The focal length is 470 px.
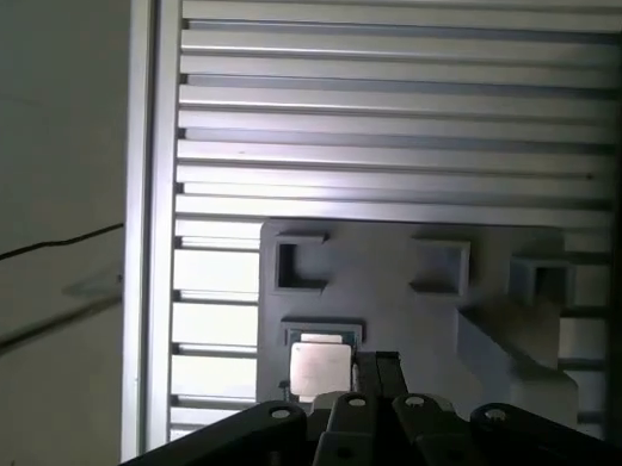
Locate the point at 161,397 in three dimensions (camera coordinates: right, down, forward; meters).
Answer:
(-0.111, 0.123, 0.360)

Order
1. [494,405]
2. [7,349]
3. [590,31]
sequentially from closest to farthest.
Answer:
[494,405], [590,31], [7,349]

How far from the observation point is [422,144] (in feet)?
1.10

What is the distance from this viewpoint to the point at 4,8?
47.43 inches

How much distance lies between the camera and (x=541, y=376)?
0.20 meters

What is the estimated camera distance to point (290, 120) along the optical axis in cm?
34.2

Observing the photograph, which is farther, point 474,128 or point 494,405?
point 474,128

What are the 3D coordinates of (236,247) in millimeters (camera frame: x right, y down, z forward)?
(-54, 10, 350)

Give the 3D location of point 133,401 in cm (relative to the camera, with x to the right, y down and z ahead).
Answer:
(-13.2, 12.6, 36.0)

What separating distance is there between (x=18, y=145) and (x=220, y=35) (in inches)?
43.36

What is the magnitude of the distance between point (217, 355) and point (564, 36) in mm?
343

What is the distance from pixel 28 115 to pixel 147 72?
1.06 meters

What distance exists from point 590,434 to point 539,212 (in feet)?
0.56

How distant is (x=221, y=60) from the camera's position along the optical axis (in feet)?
1.13

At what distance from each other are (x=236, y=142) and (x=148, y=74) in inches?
3.21

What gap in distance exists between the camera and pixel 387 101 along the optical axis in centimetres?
33.7

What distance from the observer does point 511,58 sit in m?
0.33

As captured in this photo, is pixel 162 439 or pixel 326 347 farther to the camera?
pixel 162 439

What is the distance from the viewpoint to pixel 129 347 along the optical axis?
358mm

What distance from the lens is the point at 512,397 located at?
199 millimetres

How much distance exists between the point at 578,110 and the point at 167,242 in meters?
0.31

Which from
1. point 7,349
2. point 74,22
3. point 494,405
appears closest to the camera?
point 494,405

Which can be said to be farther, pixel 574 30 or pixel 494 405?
pixel 574 30
